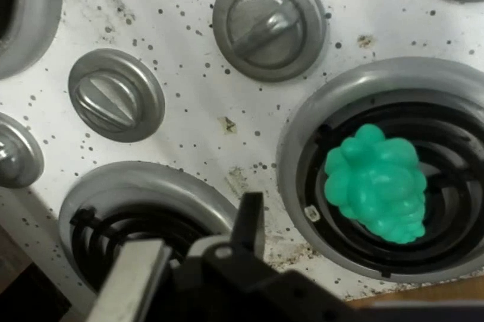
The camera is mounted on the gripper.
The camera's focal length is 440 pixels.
- more remote of the burner and the toy: The burner
- width (the toy): 0.041 m
